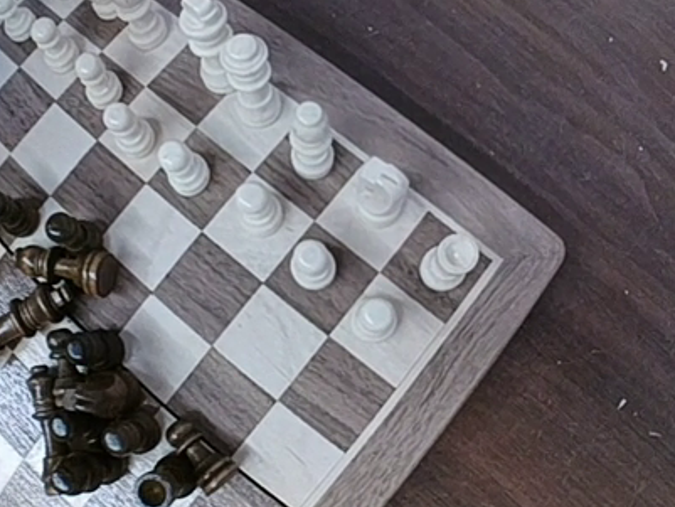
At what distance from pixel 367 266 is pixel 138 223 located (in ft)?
0.292

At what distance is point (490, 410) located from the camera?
0.223 metres

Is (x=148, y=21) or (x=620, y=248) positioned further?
(x=620, y=248)

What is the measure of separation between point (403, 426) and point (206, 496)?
76 millimetres

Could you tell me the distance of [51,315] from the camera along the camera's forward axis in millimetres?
192

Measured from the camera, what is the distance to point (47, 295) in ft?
0.626

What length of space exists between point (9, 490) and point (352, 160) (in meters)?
0.192

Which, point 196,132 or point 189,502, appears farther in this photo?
point 196,132

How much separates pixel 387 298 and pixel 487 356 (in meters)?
0.042

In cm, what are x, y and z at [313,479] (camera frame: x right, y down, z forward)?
(-0.9, 8.0, 19.4)

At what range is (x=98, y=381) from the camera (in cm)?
17.6

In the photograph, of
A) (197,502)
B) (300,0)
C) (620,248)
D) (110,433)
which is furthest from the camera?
(300,0)

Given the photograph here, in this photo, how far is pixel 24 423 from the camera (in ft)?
0.645

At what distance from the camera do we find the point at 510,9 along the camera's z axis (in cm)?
25.7

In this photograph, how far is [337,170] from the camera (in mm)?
215

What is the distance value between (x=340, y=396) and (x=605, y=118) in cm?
17.7

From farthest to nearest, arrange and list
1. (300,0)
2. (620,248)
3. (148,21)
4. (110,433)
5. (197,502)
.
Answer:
(300,0) > (620,248) > (148,21) > (197,502) > (110,433)

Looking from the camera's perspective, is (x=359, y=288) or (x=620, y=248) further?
(x=620, y=248)

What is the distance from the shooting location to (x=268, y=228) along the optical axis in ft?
0.671

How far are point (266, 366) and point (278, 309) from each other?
0.83 inches

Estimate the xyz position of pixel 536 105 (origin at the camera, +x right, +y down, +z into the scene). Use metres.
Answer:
(0.092, -0.068, 0.247)

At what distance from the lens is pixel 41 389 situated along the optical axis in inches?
7.33

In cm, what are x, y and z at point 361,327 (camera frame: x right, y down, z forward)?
(0.8, 2.5, 19.6)
